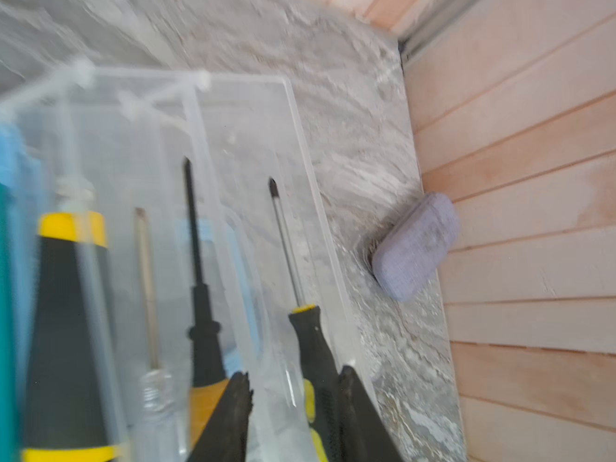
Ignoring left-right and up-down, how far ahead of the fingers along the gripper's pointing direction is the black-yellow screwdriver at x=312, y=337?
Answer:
about 62 mm
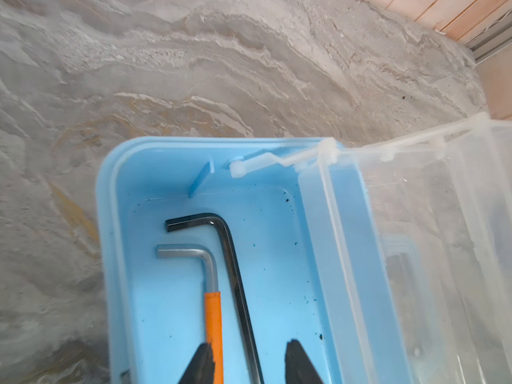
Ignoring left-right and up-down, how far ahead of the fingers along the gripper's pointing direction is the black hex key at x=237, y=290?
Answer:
about 84 mm
